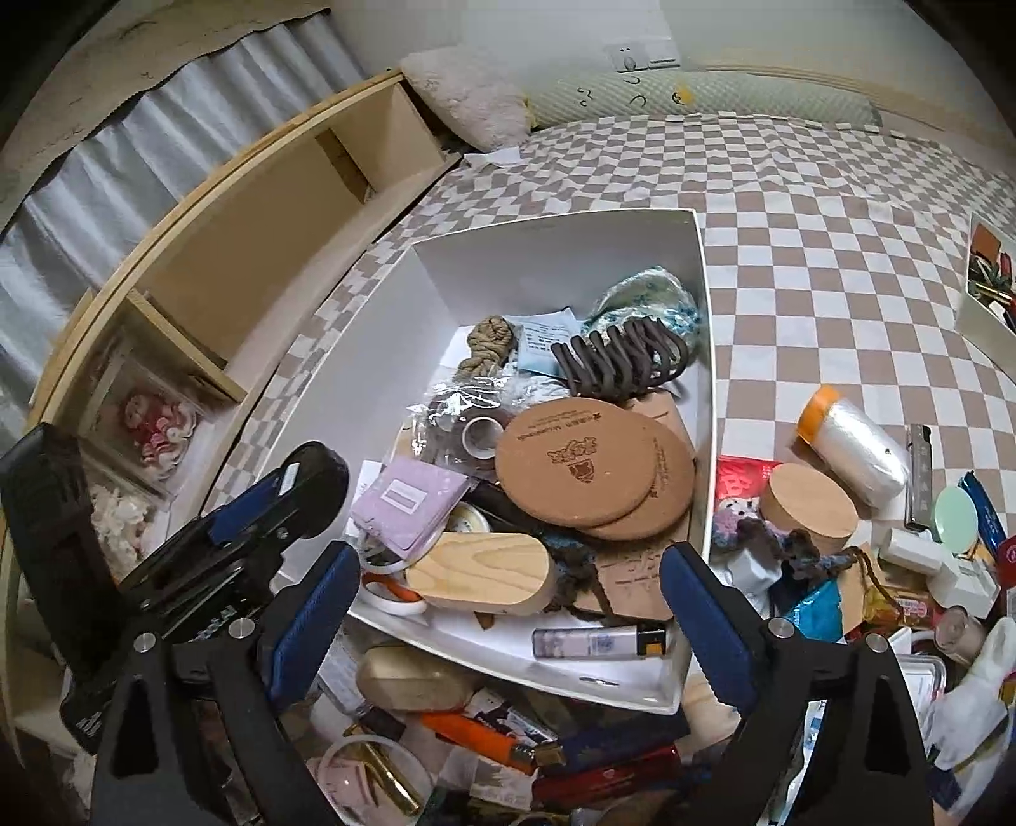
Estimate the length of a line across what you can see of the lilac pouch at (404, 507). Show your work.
True span: about 6.5 cm
Opposite edges: (380, 541), (435, 466)
Span in pixels = sqrt((435 - 380)^2 + (541 - 466)^2) = 93 px
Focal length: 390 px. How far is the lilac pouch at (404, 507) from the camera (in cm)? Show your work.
Depth = focal length * true span / span in pixels = 390 * 6.5 / 93 = 27.3 cm
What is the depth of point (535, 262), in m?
0.33
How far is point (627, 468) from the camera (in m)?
0.22
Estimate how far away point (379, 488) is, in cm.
29.1
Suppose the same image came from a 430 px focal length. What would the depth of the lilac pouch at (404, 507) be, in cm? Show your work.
Depth = focal length * true span / span in pixels = 430 * 6.5 / 93 = 30.1 cm
